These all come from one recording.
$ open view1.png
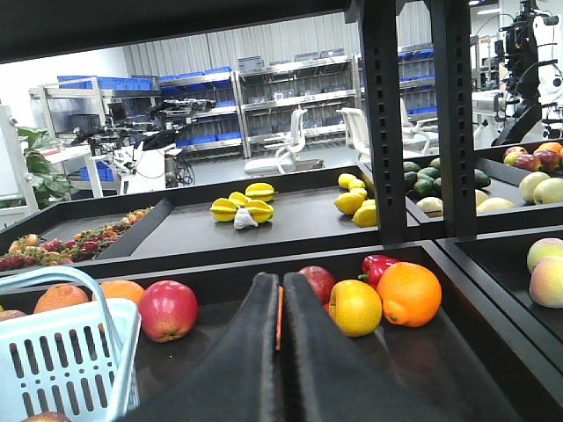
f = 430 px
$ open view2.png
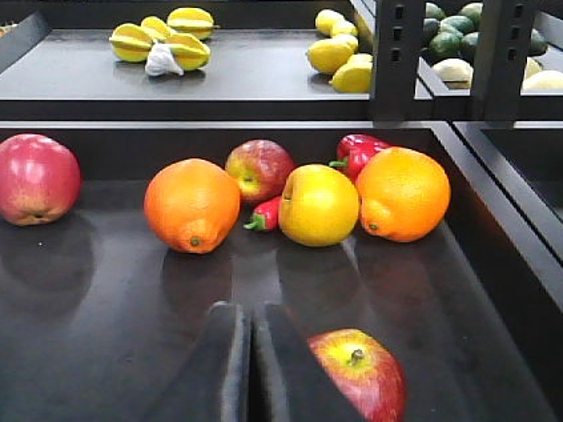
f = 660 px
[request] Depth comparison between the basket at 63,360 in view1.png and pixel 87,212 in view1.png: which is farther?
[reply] pixel 87,212 in view1.png
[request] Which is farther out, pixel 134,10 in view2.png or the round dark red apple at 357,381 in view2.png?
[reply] pixel 134,10 in view2.png
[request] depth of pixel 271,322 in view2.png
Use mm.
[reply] 108 millimetres
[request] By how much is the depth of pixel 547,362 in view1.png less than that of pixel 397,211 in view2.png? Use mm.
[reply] 204 millimetres
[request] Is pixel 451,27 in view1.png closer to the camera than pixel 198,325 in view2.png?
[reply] no
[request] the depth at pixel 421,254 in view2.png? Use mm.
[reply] 668 millimetres
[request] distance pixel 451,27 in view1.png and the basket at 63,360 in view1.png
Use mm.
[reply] 754 millimetres
